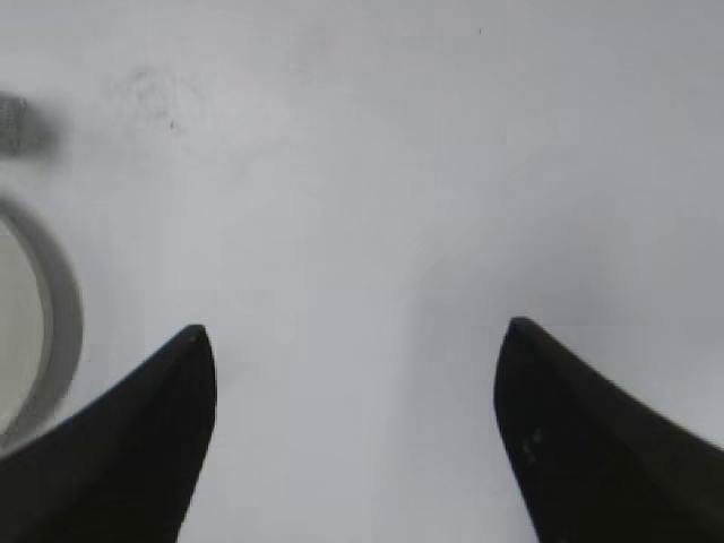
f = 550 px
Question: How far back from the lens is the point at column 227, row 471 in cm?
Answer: approx. 35.1 cm

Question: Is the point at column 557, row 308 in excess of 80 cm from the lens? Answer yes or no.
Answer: no

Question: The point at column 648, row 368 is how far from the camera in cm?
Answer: approx. 33.3 cm

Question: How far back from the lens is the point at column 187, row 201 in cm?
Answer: approx. 34.3 cm

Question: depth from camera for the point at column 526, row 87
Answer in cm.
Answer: approx. 32.9 cm

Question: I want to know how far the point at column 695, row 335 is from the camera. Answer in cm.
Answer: approx. 33.1 cm

